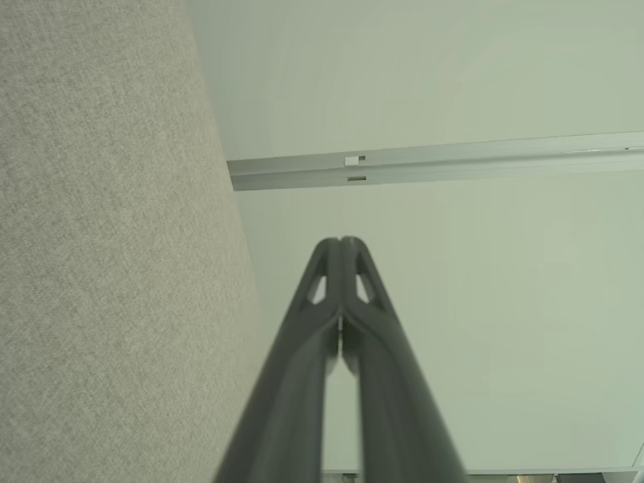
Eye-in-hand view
Q: Point column 516, row 177 is how far from point column 18, row 236 in cm? Round it. Just the number.
A: 71
Q: Estimate depth: point column 606, row 179. (Unit: cm) Round it. Just the number.
A: 68
Q: Which has the lower depth value, point column 149, row 314 or point column 516, row 177?
A: point column 149, row 314
Q: Which one is more distant from the lens: point column 18, row 236 or point column 558, row 8?
A: point column 558, row 8
Q: Can you tell me whether point column 4, row 377 or point column 138, row 94 is closer to the camera?
A: point column 4, row 377
Q: how far is it point column 138, row 94 to point column 606, row 179
(Unit: cm) Round it. Just the number.
A: 74
